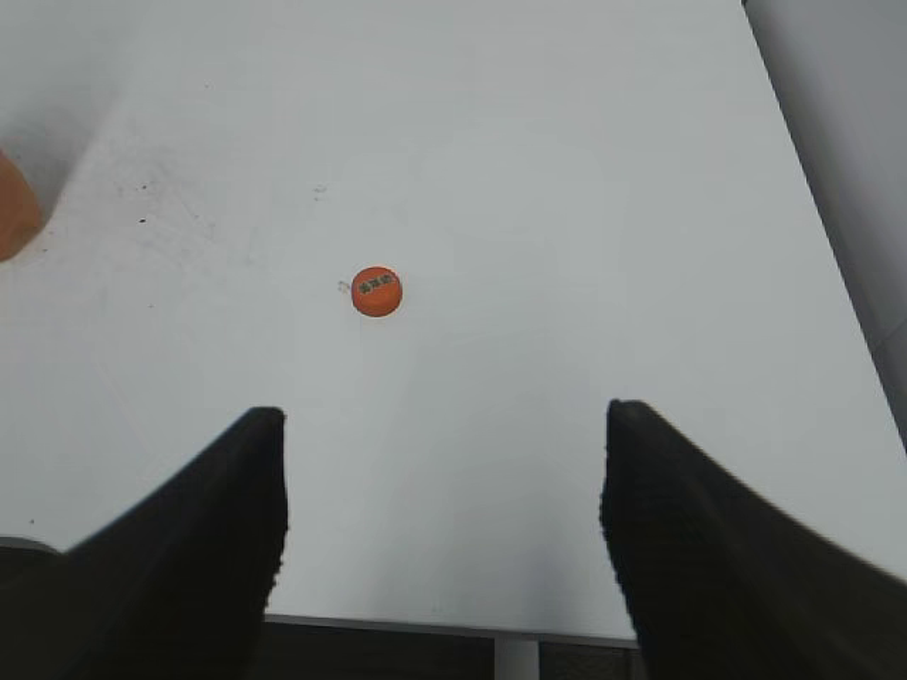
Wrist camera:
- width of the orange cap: 2.8 centimeters
